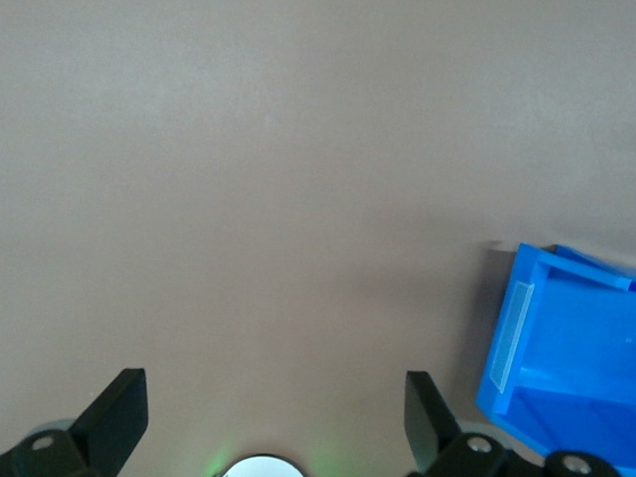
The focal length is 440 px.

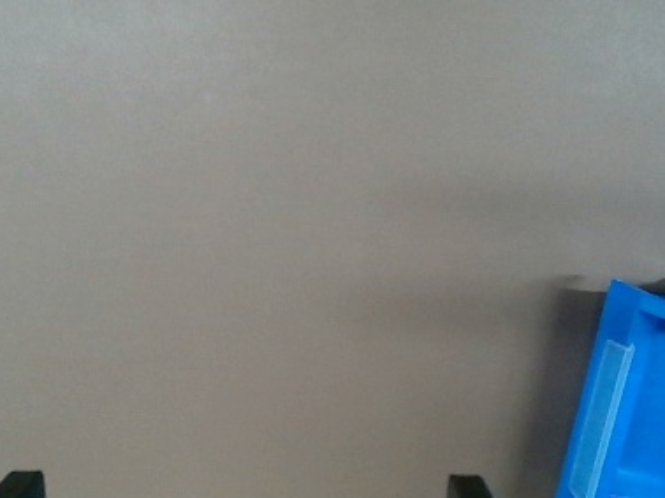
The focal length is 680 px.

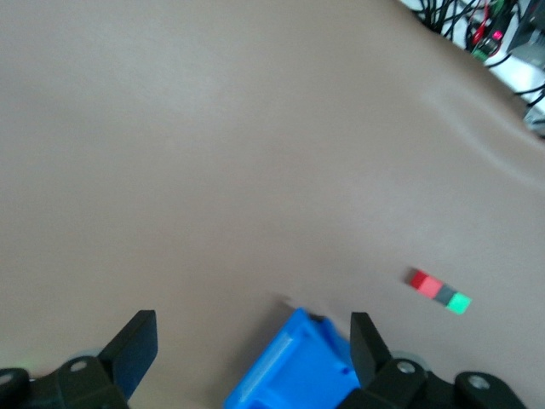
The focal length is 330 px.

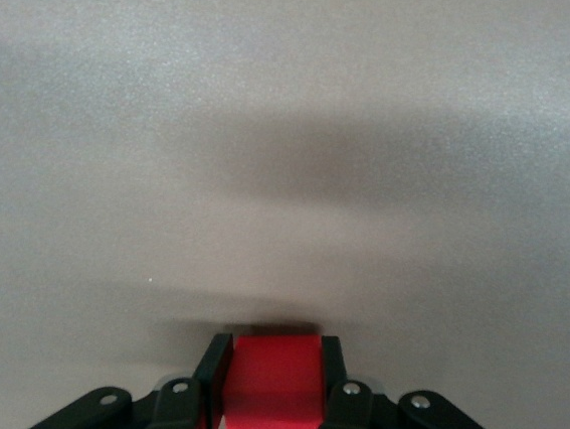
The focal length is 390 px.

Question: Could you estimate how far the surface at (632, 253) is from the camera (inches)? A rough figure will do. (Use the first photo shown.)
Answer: 24 inches

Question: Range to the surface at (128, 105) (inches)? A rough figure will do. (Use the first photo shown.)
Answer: 22 inches

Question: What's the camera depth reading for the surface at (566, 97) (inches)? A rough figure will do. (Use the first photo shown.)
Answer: 22 inches

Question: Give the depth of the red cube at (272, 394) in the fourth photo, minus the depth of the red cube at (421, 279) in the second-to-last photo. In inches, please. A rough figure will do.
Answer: -19 inches

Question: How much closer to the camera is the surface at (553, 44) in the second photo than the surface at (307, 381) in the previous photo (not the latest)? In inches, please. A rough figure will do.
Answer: 3 inches

